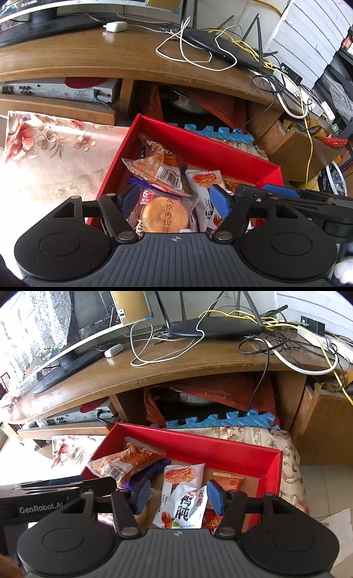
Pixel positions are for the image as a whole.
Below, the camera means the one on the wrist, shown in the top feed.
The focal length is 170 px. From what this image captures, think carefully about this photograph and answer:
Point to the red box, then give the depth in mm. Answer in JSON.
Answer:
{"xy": [199, 141], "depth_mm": 268}

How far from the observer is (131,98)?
0.991ft

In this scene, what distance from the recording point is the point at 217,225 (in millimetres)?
213

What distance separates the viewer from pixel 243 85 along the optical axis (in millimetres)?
304

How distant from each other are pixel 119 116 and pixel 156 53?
142 mm

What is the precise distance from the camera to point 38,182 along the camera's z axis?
0.193 metres

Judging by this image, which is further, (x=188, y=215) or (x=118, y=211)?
(x=188, y=215)

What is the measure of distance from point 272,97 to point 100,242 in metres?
0.402

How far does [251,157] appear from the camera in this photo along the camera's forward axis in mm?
274

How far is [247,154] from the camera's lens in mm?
273

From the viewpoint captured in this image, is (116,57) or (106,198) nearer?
(106,198)

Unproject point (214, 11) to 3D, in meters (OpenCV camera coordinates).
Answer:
(0.142, -0.507, 0.439)

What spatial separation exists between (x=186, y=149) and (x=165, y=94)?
148 mm

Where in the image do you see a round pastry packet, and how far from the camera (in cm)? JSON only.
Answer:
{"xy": [164, 214], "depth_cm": 17.4}

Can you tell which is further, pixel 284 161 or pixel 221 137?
pixel 284 161

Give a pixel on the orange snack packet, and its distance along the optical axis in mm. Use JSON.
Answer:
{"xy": [154, 166], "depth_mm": 193}

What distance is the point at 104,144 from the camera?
0.279 metres

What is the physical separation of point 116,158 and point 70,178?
0.345ft

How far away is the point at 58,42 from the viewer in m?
0.232

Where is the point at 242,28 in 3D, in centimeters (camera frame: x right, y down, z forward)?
(25.4, -46.0, 47.0)
